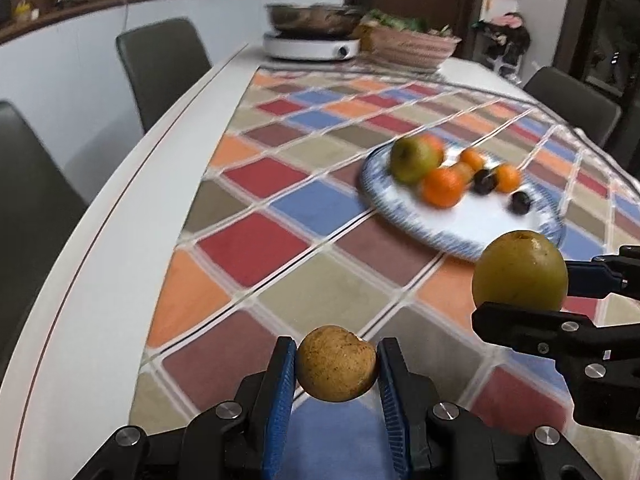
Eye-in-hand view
Which side of the green-yellow fruit located at <519, 271> is the inner side, facing the small speckled tan fruit located at <337, 364>, in the image, right or left?
left

Would it be a mistake to say the small speckled tan fruit located at <337, 364> is bigger than the woven basket located at <413, 42>?
yes

Would the small speckled tan fruit located at <337, 364> have to move leftward in the image to sit directly above or below the green-yellow fruit located at <519, 271>?
no

